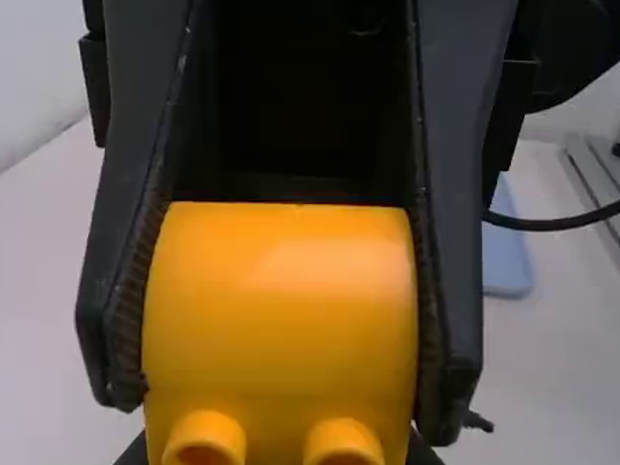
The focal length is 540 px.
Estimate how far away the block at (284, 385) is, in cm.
6.5
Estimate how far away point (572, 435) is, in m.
0.375
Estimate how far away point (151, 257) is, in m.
0.066
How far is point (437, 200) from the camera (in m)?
0.065
